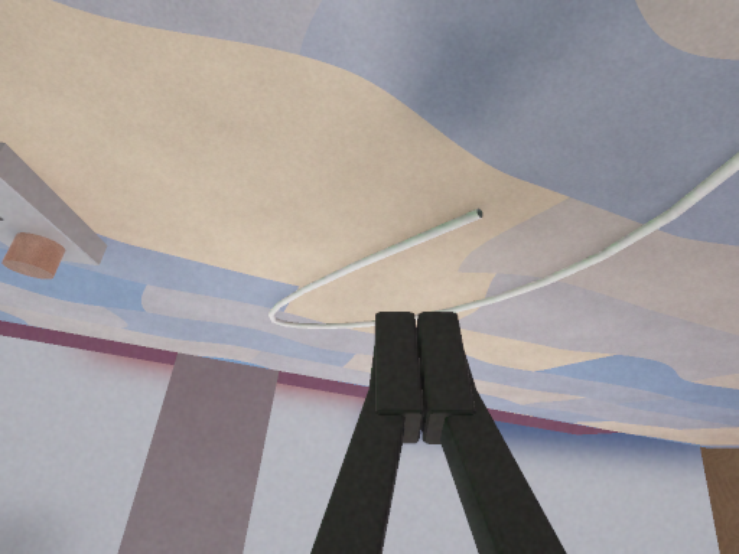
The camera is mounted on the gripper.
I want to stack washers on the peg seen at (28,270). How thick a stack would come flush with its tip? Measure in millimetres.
12mm.

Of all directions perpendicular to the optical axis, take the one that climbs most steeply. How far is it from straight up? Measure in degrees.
24 degrees.

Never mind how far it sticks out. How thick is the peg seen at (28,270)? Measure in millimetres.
17mm.

